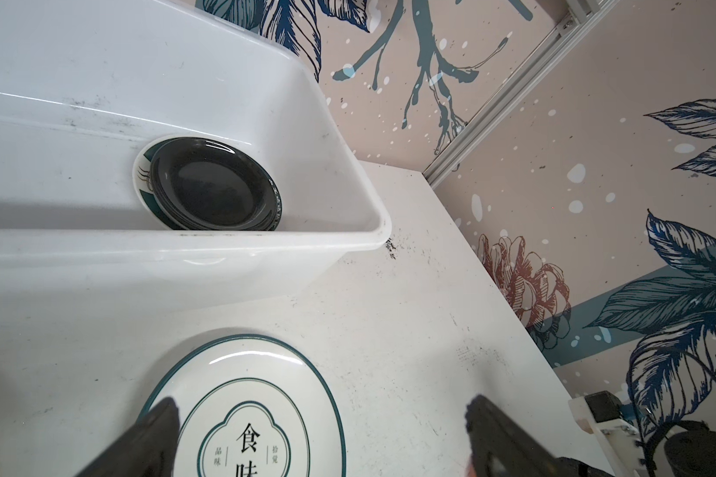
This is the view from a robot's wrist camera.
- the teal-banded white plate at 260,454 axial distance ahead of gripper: 9.0 cm
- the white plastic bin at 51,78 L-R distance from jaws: 29.4 cm left
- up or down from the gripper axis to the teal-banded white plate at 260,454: down
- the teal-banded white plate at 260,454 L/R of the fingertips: left
